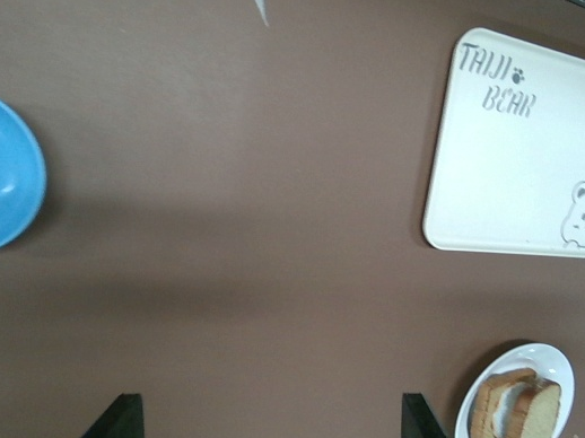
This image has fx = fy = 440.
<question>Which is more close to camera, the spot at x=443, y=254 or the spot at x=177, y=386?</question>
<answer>The spot at x=177, y=386.</answer>
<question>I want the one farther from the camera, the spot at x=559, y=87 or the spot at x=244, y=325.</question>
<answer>The spot at x=559, y=87.</answer>
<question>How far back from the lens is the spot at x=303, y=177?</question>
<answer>476 mm.</answer>
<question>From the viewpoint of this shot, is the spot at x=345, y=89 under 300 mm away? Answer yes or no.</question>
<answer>No.</answer>
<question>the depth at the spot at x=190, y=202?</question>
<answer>441 mm.</answer>
